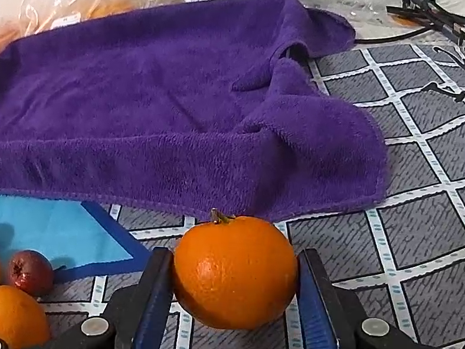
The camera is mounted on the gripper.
The depth of the larger orange at pixel x=235, y=265 is 9.7 cm.
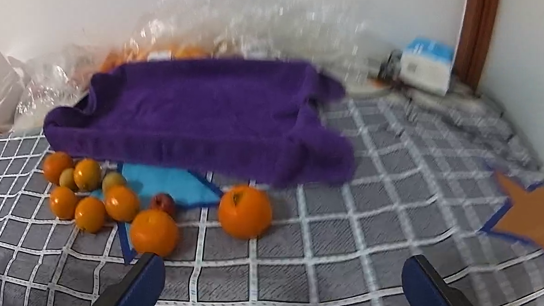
The depth of the larger orange at pixel x=245, y=209 is 20.7 cm.
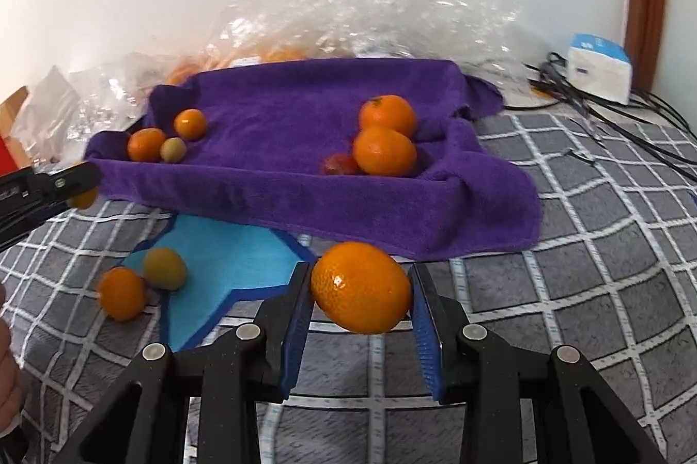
The depth of the purple towel is 30.1 cm.
